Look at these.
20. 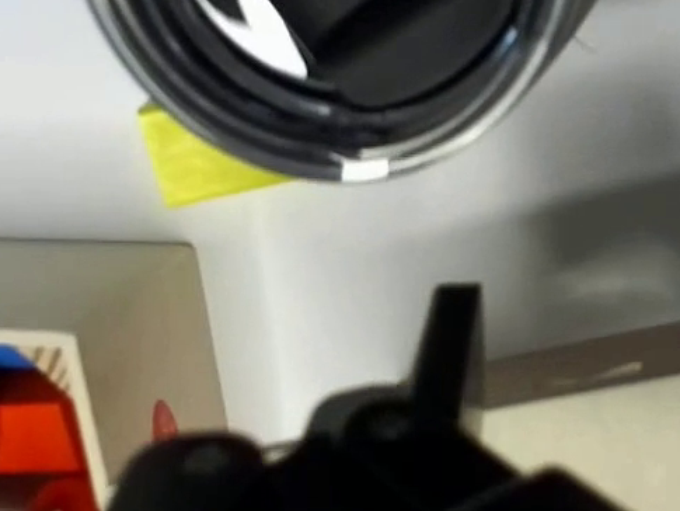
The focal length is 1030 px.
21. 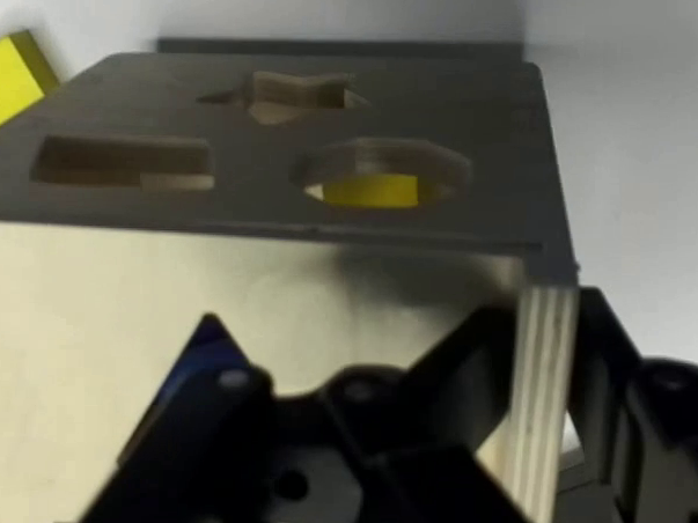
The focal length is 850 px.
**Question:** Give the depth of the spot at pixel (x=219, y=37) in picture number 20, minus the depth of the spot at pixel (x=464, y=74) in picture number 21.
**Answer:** -110 millimetres

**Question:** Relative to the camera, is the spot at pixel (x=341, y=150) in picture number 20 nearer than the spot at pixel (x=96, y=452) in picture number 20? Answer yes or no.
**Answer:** yes

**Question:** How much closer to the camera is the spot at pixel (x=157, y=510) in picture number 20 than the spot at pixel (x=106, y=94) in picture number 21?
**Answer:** 132 millimetres

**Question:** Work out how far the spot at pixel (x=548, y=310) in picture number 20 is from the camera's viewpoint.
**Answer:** about 297 millimetres

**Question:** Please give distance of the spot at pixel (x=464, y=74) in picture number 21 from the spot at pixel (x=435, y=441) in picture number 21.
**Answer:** about 174 millimetres

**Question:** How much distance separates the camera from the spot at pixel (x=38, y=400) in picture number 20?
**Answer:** about 338 millimetres

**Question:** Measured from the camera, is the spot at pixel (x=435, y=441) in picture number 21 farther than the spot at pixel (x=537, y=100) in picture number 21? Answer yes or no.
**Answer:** no

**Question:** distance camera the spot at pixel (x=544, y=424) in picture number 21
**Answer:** about 153 millimetres

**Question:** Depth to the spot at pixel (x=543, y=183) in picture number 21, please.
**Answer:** about 182 millimetres

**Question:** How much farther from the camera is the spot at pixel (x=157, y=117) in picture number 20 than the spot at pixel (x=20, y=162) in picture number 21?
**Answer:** 93 millimetres

